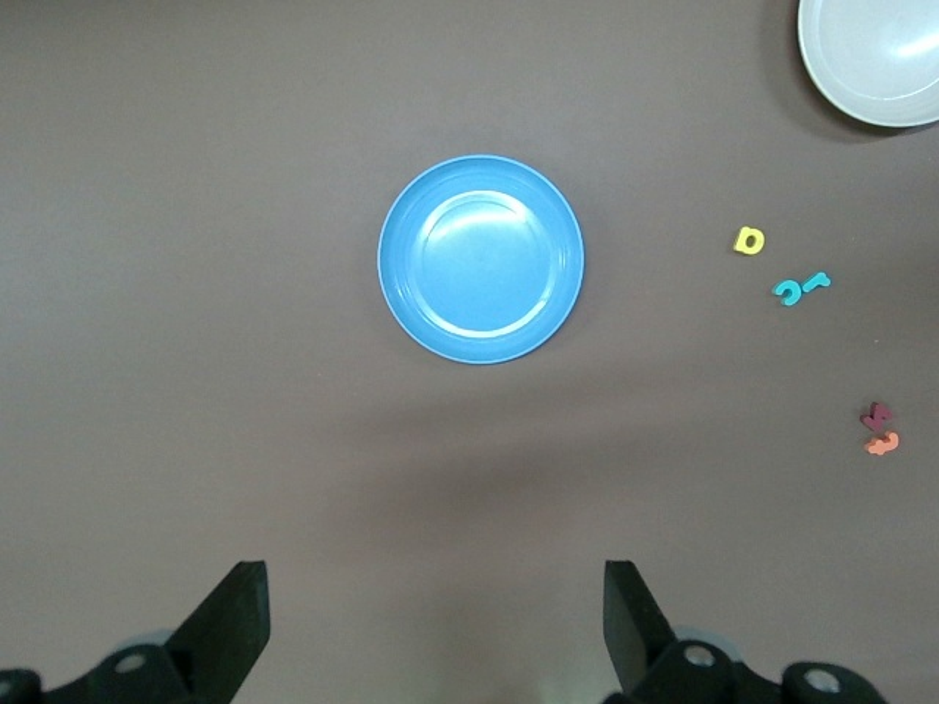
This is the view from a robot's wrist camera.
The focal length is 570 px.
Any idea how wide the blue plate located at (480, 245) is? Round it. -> 20 centimeters
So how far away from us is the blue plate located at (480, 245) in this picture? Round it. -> 56 centimeters
